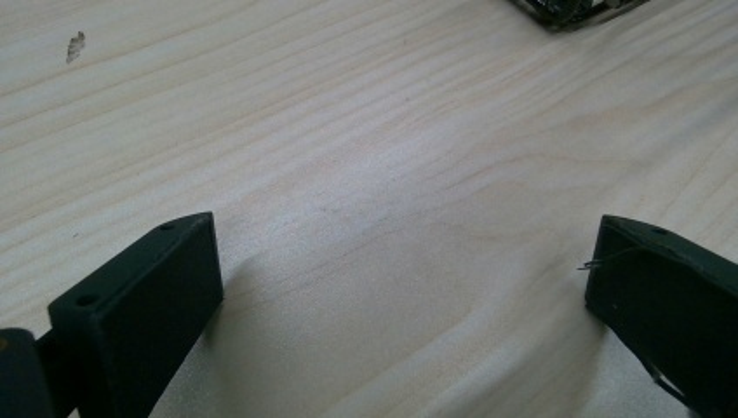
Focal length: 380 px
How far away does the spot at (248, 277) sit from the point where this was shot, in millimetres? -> 99
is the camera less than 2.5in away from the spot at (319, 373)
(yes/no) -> no
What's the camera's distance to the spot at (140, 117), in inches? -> 4.9
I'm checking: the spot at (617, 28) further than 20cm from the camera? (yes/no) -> no
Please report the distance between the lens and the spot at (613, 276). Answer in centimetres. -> 7.4
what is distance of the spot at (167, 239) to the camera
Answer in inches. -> 2.8
